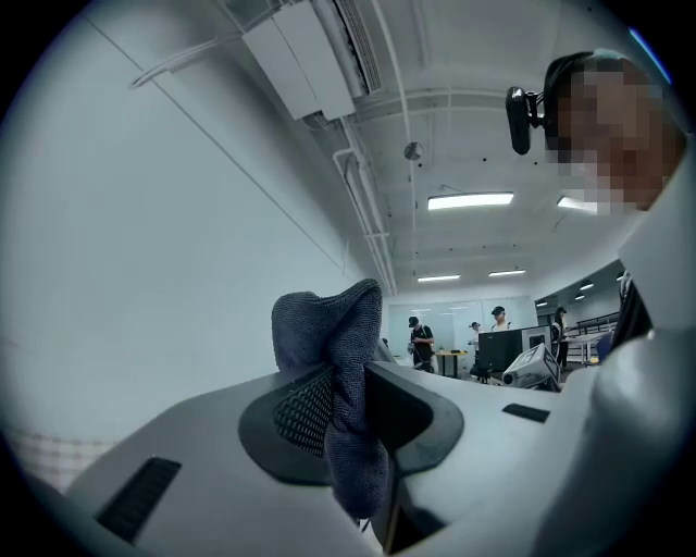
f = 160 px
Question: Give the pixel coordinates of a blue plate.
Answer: I can't spot any blue plate.

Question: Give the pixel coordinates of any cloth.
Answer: (350,376)

